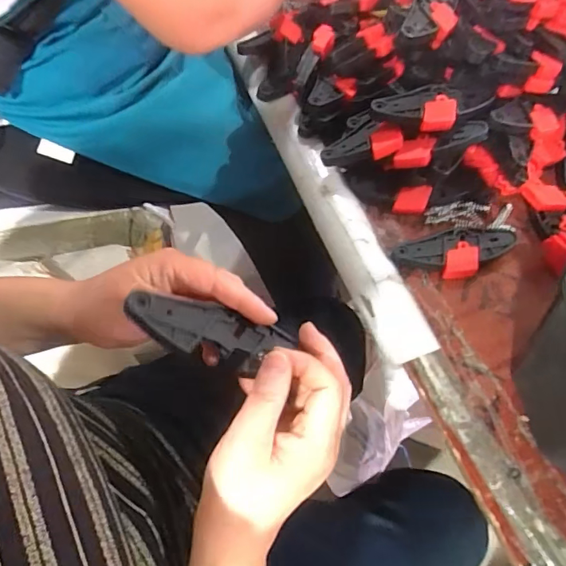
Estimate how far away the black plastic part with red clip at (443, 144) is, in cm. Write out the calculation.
Edges: (392, 166), (487, 136)
True span ≈ 9.7 cm
Span in the image = √((487 - 392)² + (166 - 136)²) = 100 px
Focal length ≈ 450 px
Depth = focal length × true span / span in the image = 450 × 9.7 / 100 = 43.6 cm
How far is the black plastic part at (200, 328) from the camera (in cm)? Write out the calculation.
Edges: (137, 290), (297, 348)
True span ≈ 10.8 cm
Span in the image = √((297 - 137)² + (348 - 290)²) = 170 px
Depth = focal length × true span / span in the image = 450 × 10.8 / 170 = 28.6 cm
